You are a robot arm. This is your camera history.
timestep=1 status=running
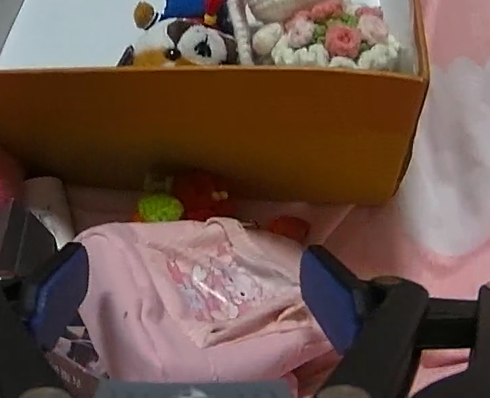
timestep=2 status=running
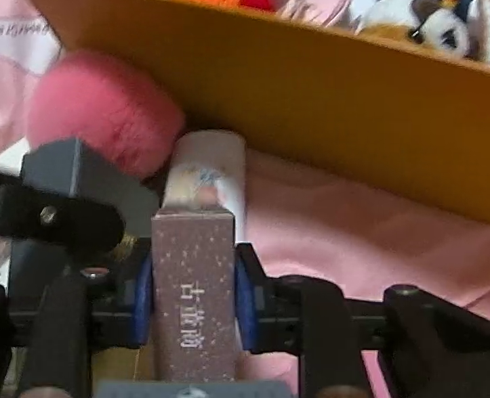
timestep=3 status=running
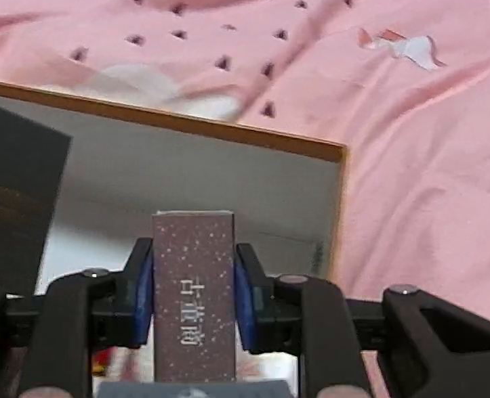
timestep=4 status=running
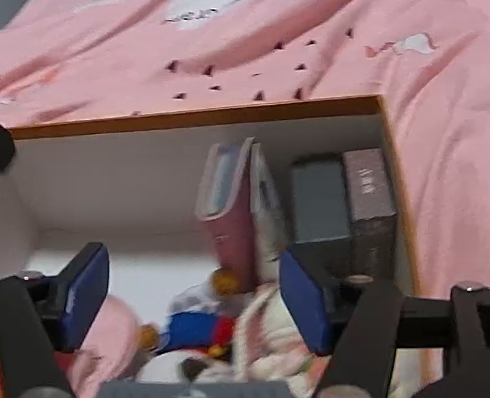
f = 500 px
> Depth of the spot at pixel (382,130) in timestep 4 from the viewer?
30.5cm
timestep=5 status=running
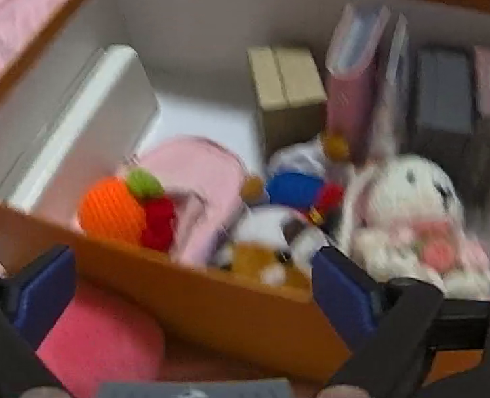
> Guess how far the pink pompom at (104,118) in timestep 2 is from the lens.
22.3cm
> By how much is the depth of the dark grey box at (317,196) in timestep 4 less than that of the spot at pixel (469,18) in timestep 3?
15.7cm
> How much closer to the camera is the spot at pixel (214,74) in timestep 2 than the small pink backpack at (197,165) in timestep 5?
10.3cm
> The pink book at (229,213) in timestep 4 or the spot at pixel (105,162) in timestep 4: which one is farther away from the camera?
the spot at pixel (105,162) in timestep 4
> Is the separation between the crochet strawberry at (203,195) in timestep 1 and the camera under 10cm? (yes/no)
no
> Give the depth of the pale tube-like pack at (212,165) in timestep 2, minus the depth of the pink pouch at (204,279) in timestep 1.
5.2cm
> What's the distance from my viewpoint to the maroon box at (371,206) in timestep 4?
28.0cm
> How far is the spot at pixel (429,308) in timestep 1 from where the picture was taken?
9.1cm
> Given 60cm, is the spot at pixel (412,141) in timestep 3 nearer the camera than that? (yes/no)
yes
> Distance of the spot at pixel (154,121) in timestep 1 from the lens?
21.8cm
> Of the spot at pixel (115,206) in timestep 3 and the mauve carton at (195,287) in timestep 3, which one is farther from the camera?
the spot at pixel (115,206) in timestep 3
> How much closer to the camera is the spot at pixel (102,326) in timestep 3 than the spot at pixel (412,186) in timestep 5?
16.8cm
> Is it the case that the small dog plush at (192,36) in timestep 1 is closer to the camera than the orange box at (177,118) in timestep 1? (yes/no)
no
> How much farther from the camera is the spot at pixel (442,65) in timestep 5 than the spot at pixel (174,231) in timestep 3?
16.5cm
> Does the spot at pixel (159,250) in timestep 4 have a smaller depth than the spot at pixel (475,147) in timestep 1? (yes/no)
no
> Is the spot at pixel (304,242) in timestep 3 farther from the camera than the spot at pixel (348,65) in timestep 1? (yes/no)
yes
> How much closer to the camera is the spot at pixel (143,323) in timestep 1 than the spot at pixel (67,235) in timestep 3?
16.9cm
